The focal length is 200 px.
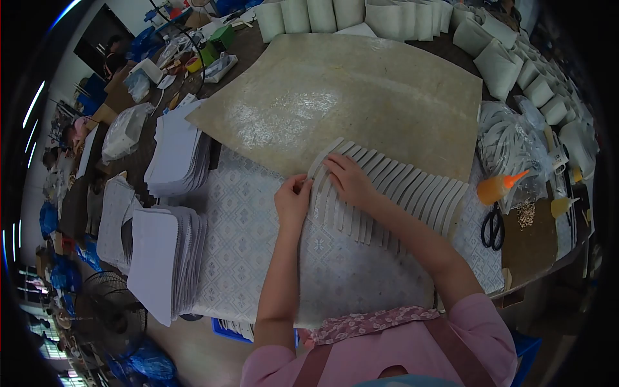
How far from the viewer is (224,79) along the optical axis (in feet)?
2.221

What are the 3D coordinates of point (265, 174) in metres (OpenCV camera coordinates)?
(-0.102, -0.065, 0.509)

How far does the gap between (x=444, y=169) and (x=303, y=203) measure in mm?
375

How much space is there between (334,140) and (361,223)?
8.73 inches

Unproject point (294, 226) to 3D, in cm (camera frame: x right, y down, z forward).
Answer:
(-2.1, 5.5, 40.3)

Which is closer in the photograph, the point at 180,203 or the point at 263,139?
the point at 263,139

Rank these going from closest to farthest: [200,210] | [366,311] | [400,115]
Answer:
1. [366,311]
2. [400,115]
3. [200,210]

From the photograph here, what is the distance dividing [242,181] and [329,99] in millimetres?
339

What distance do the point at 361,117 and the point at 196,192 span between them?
0.527 metres

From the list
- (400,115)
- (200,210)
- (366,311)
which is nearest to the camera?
(366,311)

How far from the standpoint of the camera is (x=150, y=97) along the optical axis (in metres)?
0.761

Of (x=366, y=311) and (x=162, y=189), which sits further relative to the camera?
(x=162, y=189)

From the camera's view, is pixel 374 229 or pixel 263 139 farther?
pixel 263 139

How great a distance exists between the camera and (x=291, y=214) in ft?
1.323

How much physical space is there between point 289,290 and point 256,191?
0.260 metres

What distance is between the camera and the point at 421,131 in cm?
44.3

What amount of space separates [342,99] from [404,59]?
253 mm

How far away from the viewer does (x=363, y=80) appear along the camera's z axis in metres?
0.492

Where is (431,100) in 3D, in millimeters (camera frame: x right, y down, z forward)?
(356, -280, 424)

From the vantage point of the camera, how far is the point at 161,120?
49.1cm

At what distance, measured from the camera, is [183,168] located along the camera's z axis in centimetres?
44.1

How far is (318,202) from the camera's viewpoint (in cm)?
46.7

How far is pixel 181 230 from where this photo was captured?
0.383 metres
